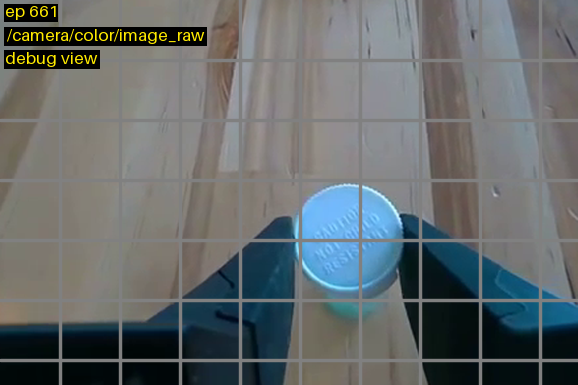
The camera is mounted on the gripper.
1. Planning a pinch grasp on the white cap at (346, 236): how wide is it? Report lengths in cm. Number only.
2.5
